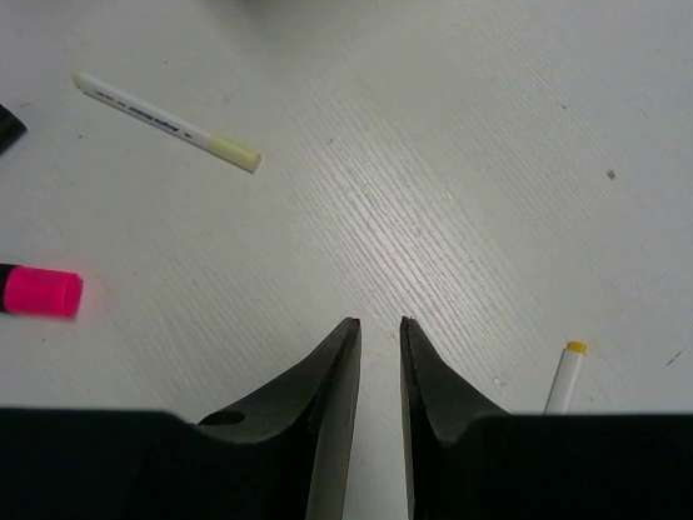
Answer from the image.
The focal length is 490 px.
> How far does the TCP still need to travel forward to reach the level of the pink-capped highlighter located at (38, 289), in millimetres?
Something like 83 mm.
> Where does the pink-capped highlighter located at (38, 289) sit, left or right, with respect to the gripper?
Left!
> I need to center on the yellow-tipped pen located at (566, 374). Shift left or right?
Right for the yellow-tipped pen located at (566, 374).
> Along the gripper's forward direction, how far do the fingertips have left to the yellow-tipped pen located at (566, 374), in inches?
The yellow-tipped pen located at (566, 374): 2.6 in.
